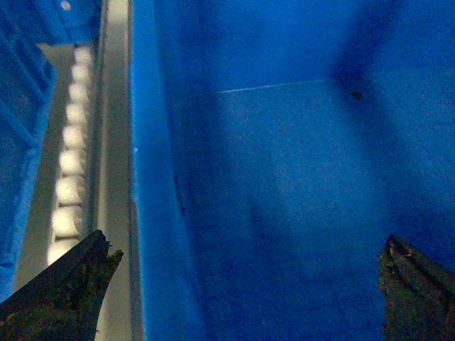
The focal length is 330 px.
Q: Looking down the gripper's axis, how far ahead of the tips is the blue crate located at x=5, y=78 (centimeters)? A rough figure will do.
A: 26cm
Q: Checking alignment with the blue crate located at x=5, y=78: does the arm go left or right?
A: left
